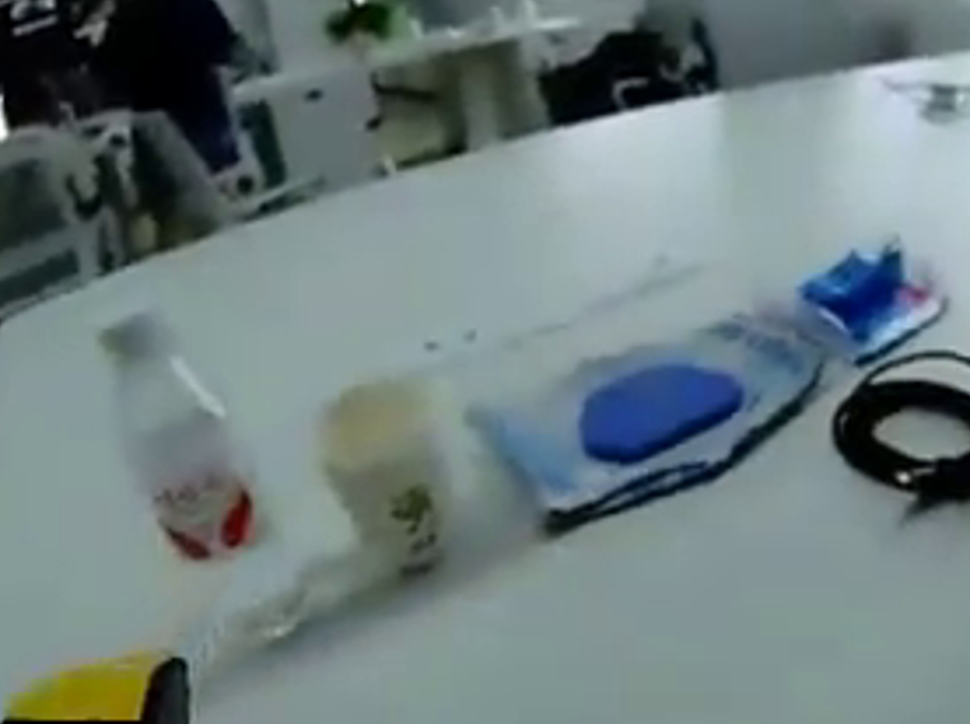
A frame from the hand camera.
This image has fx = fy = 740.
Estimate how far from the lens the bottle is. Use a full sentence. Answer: The picture puts the bottle at a depth of 27.3cm.
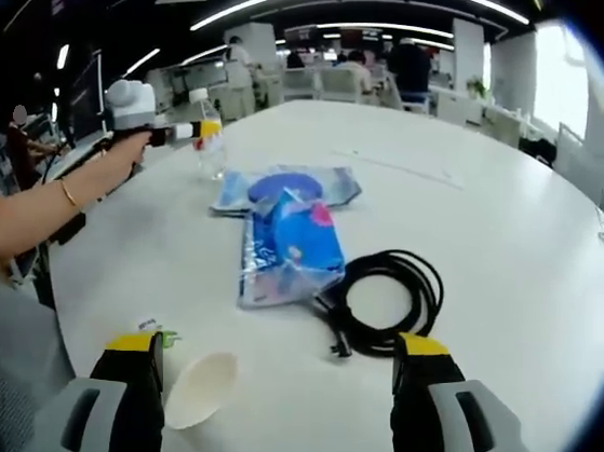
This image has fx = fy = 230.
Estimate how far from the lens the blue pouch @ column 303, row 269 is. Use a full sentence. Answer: The picture puts the blue pouch @ column 303, row 269 at a depth of 18.3cm.
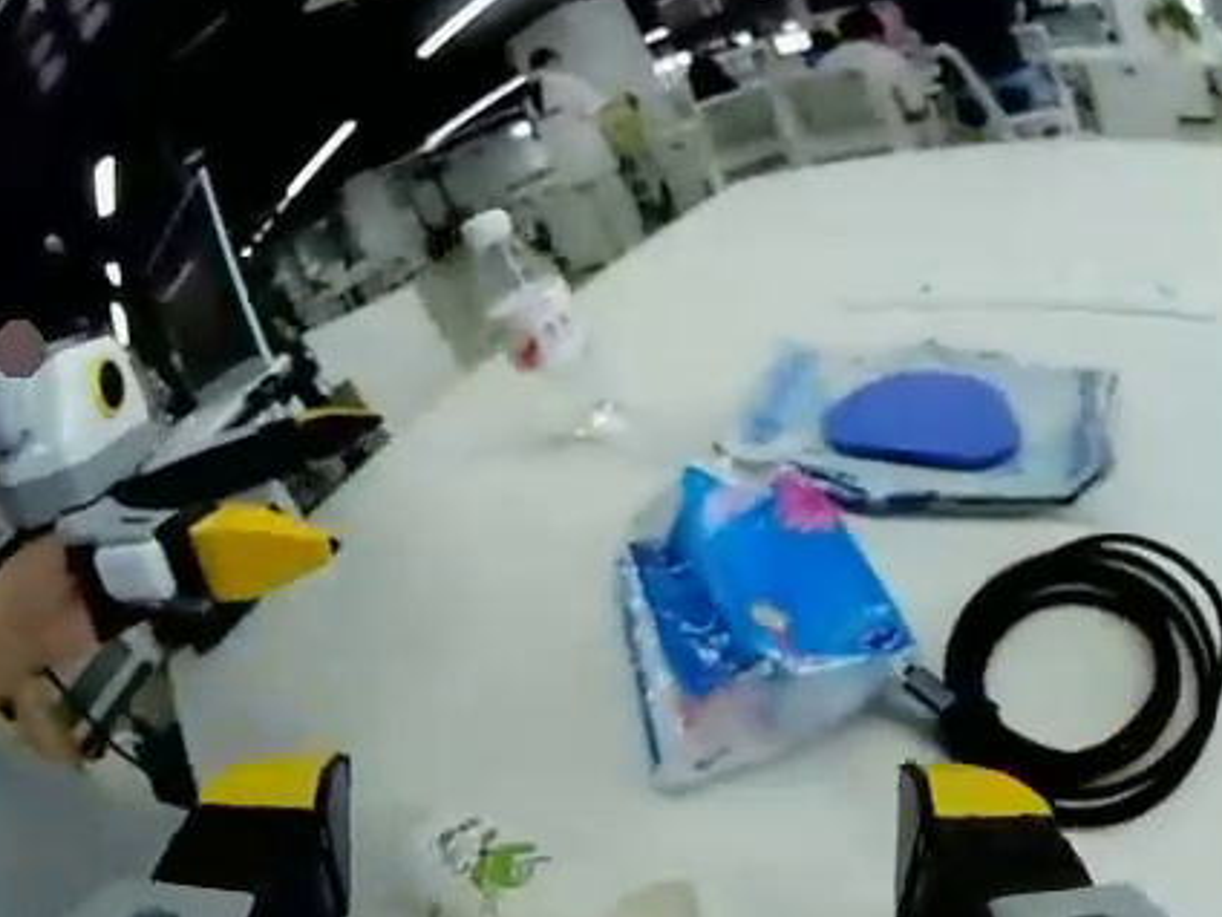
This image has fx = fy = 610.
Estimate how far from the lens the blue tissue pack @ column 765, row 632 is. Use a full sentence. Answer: The picture puts the blue tissue pack @ column 765, row 632 at a depth of 19.1cm.
